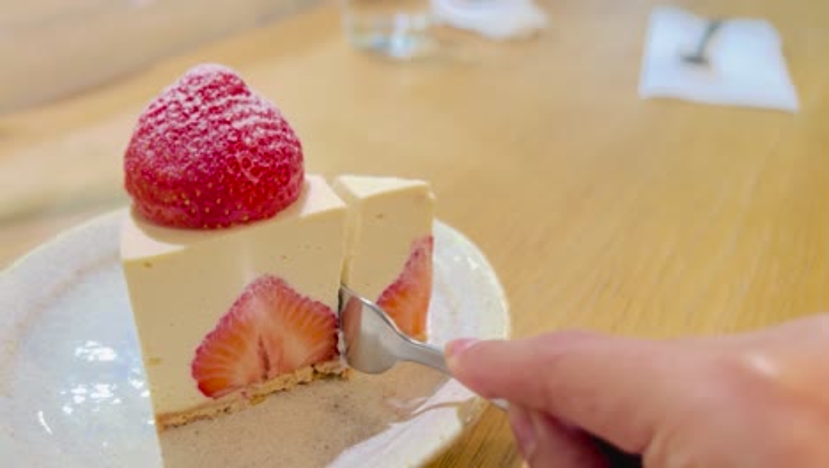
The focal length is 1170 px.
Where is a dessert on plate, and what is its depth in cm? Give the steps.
Location: (252, 249)
Edges: (181, 78), (312, 380)
Size in pixels = √((312 - 181)² + (380 - 78)²) = 329 px
Real size ≈ 7.7 cm
Depth = focal length × real size / size in pixels = 1170 × 7.7 / 329 = 27.4 cm
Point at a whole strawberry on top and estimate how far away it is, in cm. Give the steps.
Location: (211, 155)
Edges: (124, 156), (302, 155)
Size in pixels = √((302 - 124)² + (156 - 155)²) = 178 px
Real size ≈ 4.0 cm
Depth = focal length × real size / size in pixels = 1170 × 4.0 / 178 = 26.3 cm
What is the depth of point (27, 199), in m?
0.371
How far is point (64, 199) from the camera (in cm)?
37.3
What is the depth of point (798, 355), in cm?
20.5
